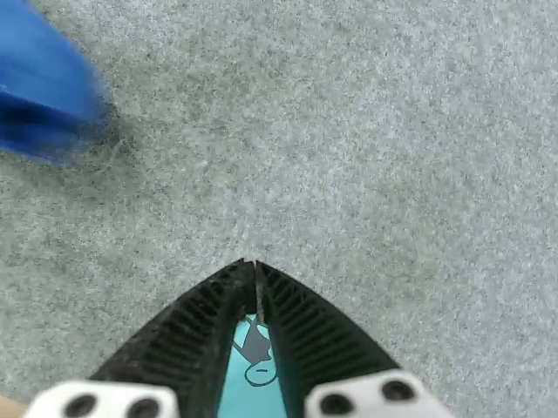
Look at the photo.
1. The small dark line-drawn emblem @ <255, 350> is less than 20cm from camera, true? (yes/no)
No
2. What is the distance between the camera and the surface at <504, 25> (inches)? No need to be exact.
Roughly 13in
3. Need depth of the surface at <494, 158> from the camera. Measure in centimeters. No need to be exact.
Roughly 36cm
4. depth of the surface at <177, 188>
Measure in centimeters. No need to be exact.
Roughly 28cm
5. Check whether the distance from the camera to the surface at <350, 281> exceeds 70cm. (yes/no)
No
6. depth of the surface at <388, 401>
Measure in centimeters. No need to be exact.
Roughly 7cm
